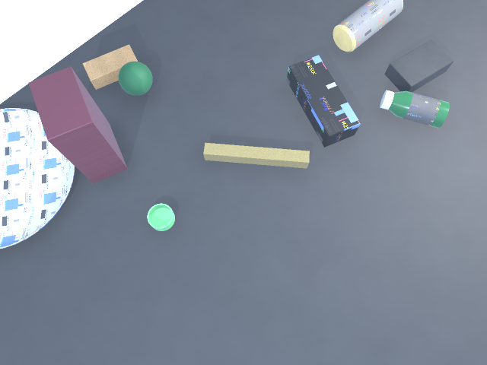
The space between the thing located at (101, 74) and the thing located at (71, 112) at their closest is 7.4 centimeters.
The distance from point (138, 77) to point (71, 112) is 17.4 centimeters.
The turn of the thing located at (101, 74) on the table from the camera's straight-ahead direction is 64 deg.
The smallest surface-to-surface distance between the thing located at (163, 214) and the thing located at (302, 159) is 9.9 centimeters.
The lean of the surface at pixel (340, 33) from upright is 0 deg.
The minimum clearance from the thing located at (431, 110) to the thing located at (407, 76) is 1.0 centimeters.
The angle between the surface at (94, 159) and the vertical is 0 deg.
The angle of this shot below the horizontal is 70 deg.
